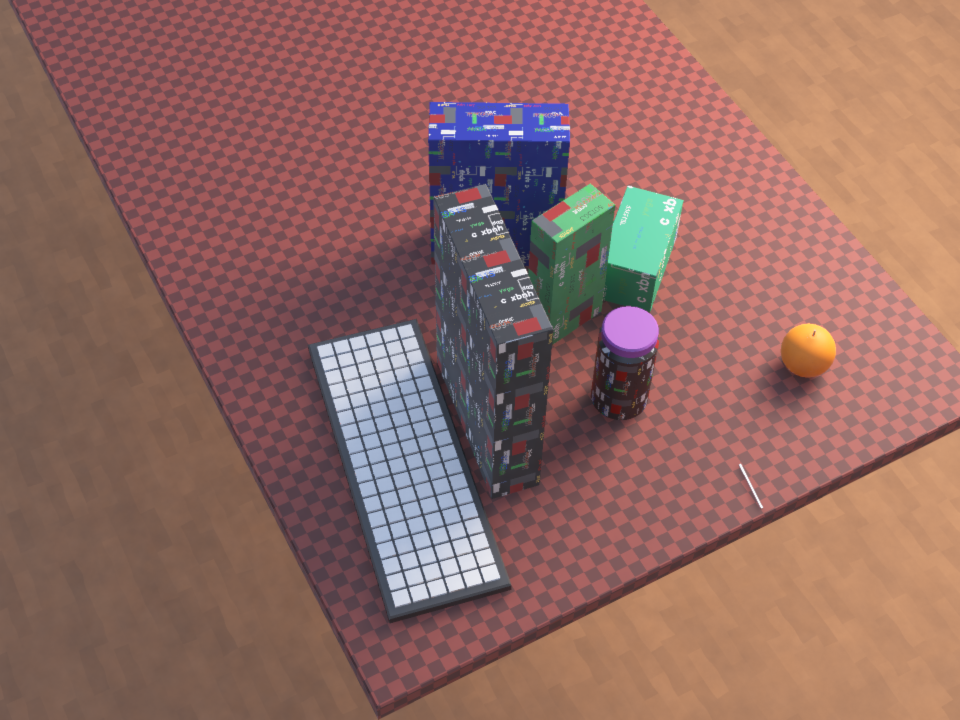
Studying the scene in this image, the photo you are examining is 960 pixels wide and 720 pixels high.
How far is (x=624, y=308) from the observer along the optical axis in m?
1.511

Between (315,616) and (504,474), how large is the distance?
2.921 ft

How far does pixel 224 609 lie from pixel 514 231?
3.112 feet

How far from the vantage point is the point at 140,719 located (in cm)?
218.1

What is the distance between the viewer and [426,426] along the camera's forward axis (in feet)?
5.124

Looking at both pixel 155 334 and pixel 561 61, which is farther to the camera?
pixel 155 334

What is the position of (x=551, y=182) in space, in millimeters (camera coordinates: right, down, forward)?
(80, -199, 1596)

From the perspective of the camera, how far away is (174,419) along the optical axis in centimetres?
249.9

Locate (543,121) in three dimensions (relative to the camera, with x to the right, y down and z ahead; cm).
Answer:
(7.0, -26.2, 156.0)

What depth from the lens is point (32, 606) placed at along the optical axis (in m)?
2.288

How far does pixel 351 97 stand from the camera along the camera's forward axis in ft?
6.169

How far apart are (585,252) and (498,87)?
43.3cm

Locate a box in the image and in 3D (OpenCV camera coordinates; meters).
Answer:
[491,339], at (0.011, -0.019, 1.317)

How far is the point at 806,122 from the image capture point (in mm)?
2941

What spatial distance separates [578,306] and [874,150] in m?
1.492

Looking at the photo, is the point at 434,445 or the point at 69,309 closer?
the point at 434,445

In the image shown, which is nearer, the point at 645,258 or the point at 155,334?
the point at 645,258

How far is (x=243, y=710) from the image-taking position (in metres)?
2.191
